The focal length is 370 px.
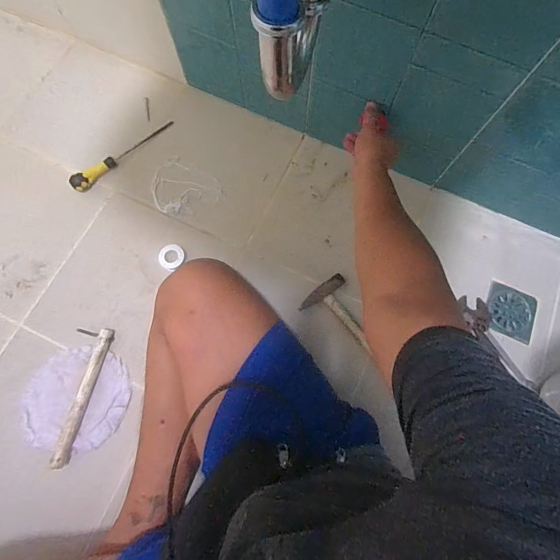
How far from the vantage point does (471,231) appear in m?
0.761

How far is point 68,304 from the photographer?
729 mm

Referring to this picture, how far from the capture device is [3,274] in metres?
0.738

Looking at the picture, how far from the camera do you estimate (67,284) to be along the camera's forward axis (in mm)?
739

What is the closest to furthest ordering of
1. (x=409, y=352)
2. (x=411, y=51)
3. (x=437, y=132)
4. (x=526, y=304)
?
(x=409, y=352), (x=411, y=51), (x=437, y=132), (x=526, y=304)

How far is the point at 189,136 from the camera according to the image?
80.5 cm

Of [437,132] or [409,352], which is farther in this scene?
[437,132]

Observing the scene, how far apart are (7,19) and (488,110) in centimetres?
120.0

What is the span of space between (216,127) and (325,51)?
0.319 m

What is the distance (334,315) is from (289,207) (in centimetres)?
24.6

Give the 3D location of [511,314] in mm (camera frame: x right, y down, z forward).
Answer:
(461, 66, 716)

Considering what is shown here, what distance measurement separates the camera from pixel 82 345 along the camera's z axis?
27.55 inches

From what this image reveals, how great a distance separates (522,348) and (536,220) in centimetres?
28.7

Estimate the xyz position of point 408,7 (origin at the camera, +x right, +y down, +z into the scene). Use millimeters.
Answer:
(171, -363, 441)

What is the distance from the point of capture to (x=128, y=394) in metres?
0.695

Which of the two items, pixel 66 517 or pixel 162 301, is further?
pixel 66 517

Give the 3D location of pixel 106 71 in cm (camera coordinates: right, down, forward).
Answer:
(-46.7, -56.7, 95.4)

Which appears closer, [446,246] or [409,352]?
[409,352]

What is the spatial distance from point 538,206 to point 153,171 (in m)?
0.820

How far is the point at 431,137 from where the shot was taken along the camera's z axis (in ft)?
2.051

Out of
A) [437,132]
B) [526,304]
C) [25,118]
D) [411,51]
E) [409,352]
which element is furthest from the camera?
[25,118]

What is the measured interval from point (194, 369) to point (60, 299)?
0.371 metres

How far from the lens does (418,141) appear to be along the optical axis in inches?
25.35
